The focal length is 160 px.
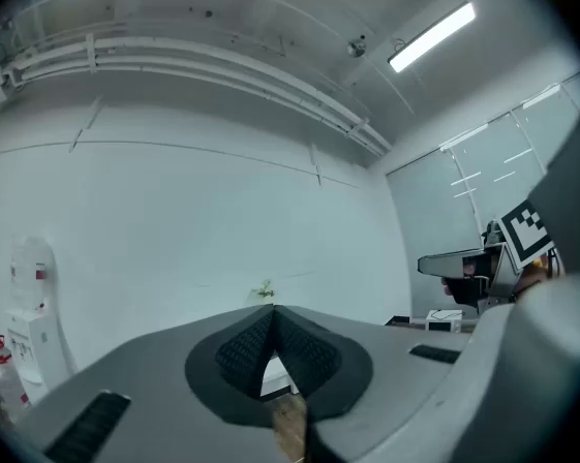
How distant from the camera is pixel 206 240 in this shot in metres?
1.06

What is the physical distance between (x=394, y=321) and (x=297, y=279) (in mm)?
2149

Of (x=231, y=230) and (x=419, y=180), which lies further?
(x=419, y=180)

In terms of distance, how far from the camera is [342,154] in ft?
8.13

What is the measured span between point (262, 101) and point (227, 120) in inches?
31.05

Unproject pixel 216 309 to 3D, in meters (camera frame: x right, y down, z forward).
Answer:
(-0.510, 0.561, 0.976)

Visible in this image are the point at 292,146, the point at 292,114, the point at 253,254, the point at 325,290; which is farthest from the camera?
the point at 292,114

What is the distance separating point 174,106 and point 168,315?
1.96 meters

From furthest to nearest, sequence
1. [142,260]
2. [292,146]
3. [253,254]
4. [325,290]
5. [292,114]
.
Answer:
[292,114], [292,146], [325,290], [253,254], [142,260]

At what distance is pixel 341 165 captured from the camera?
232.3 cm

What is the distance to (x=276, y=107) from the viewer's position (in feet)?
6.29

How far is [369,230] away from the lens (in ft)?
7.41

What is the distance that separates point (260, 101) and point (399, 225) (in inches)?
113.18

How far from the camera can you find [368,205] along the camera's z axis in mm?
2446

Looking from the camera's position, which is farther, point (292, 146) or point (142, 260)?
point (292, 146)

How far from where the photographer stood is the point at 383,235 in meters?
2.48

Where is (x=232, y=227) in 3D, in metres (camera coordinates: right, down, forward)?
(-0.460, -0.027, 1.186)

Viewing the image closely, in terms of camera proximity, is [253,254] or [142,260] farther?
[253,254]

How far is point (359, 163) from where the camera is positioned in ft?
8.93

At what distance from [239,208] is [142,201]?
2.525 feet

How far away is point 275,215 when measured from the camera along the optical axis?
1.43 m

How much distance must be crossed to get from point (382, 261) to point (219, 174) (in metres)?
2.49

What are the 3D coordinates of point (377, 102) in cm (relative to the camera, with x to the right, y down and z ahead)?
(172.6, -241.4, 223.6)
